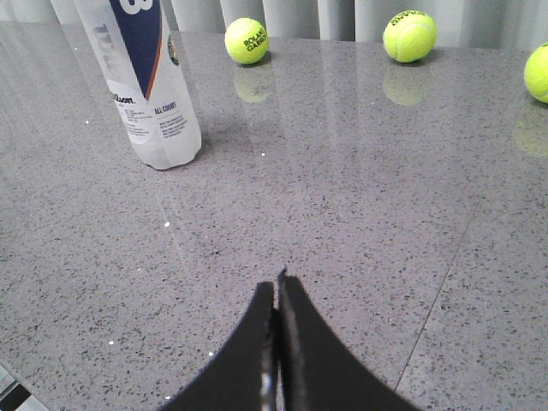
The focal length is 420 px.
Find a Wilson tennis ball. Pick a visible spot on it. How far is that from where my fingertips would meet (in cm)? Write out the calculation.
Where the fingertips would meet: pixel (282, 311), depth ≈ 11.7 cm
Wilson tennis ball: pixel (535, 73), depth ≈ 43.3 cm
Ahead = object depth − fingertip depth = 43.3 − 11.7 = 31.6 cm
Right of the fingertips ≈ 26.7 cm
Down from the fingertips ≈ -15.7 cm
Distance = √(ahead² + right² + down²) = √(31.6² + 26.7² + (-15.7)²) = 44.2 cm
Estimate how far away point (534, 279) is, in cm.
28.0
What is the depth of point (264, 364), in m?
0.075
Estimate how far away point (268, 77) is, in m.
0.622
